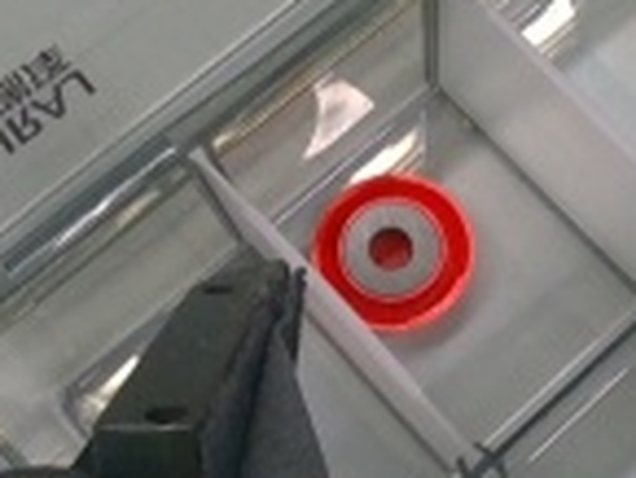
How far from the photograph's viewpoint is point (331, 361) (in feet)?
0.57

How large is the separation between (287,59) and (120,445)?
9.1 cm

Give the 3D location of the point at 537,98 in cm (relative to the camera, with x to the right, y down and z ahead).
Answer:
(3.5, -2.3, 15.2)

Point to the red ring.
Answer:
(392, 252)

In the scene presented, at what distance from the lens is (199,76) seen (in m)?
0.19

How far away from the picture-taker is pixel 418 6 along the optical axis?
0.19 metres

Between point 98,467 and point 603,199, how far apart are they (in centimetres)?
11.0

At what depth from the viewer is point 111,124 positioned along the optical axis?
0.17m

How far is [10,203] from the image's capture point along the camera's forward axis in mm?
170

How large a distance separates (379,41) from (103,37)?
0.06 metres

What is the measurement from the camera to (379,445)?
16.9 cm

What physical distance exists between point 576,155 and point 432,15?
0.03 meters

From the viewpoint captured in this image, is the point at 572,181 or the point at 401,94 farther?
the point at 401,94

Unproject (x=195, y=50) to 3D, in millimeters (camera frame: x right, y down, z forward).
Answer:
(-24, -38, 198)

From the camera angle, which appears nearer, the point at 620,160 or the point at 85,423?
the point at 620,160

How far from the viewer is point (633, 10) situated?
190mm

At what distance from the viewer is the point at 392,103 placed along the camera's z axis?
18.8 cm
